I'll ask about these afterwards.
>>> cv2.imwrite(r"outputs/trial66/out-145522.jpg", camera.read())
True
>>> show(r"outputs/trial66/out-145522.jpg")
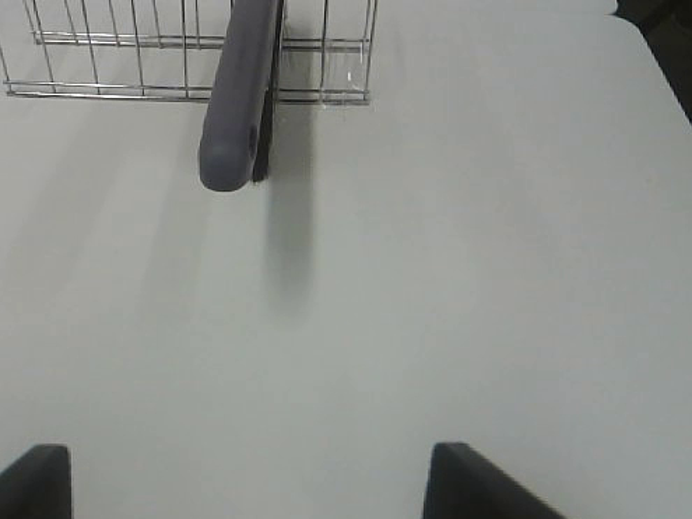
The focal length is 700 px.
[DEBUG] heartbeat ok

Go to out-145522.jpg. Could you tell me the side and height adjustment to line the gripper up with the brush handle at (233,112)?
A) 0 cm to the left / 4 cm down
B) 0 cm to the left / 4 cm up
B
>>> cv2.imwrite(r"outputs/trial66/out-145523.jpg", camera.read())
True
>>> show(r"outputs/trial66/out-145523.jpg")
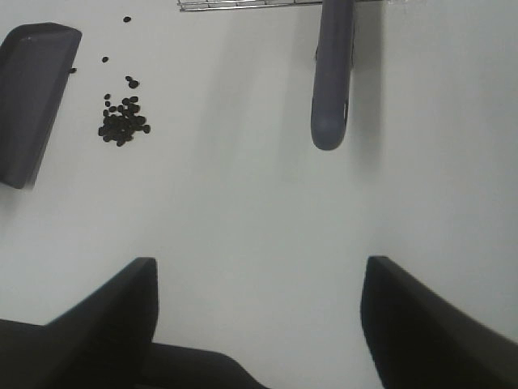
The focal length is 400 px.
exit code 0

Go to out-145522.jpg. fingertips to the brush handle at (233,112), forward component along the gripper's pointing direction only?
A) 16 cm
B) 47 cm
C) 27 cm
C
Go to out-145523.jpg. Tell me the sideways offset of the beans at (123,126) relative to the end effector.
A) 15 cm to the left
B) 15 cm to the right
A
